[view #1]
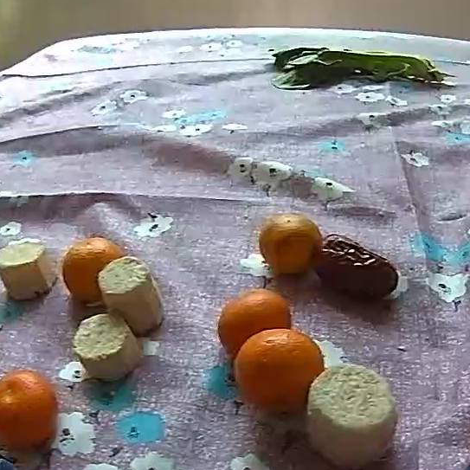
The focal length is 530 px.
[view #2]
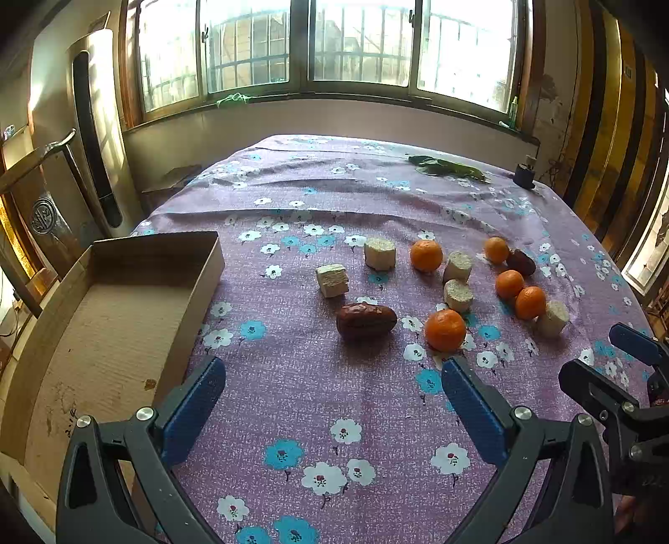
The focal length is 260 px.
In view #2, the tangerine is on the right.
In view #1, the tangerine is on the left.
